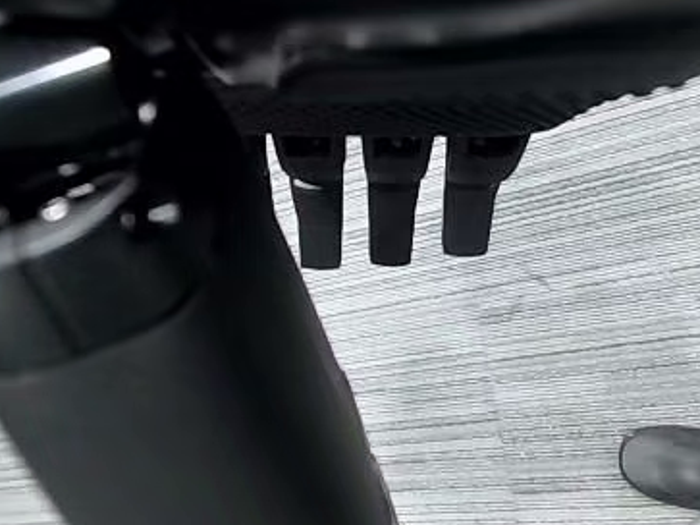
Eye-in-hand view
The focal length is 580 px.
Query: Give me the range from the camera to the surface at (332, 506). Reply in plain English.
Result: Close to 7.6 centimeters.
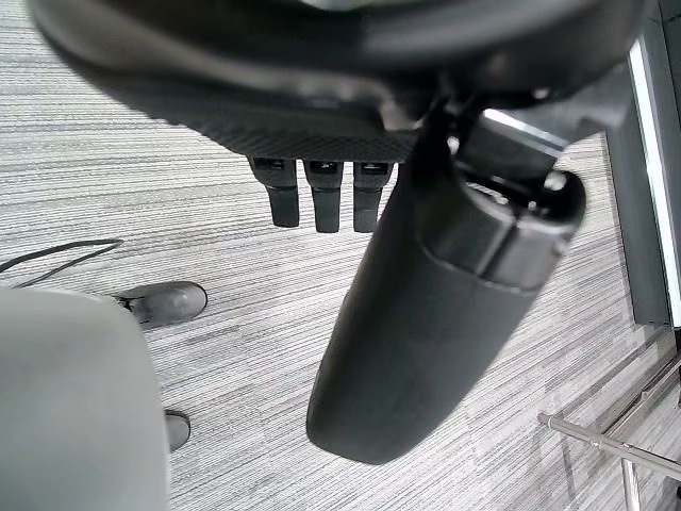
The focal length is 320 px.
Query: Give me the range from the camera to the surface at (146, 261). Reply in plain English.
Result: Close to 50.5 centimeters.
